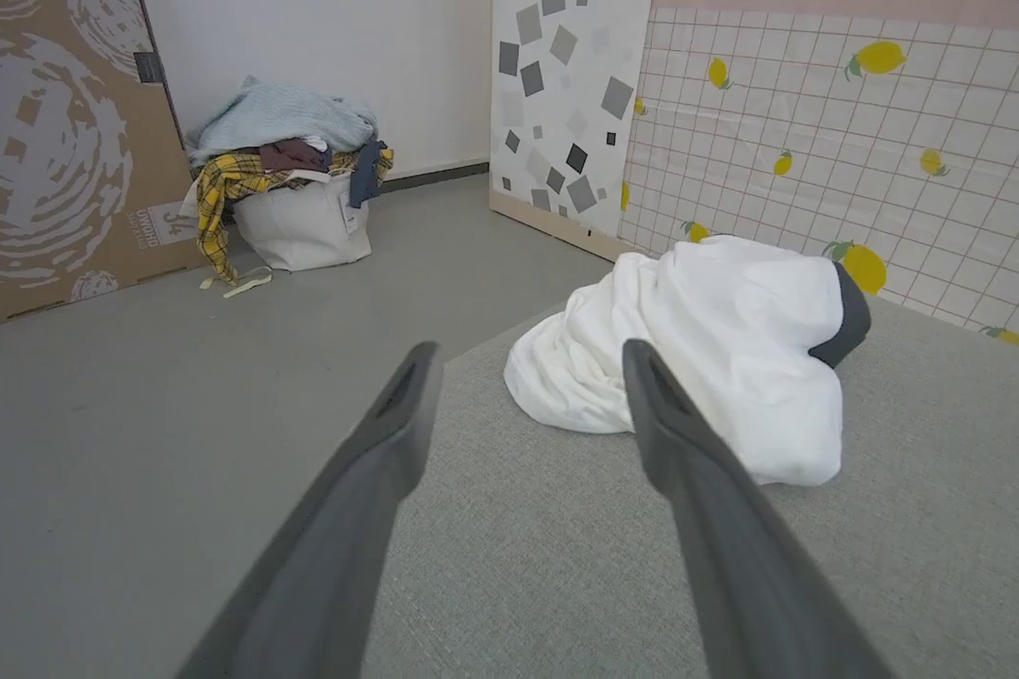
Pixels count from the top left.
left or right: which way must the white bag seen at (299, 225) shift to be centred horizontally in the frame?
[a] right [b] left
[a] right
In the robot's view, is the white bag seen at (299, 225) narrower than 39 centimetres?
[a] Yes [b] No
[a] Yes
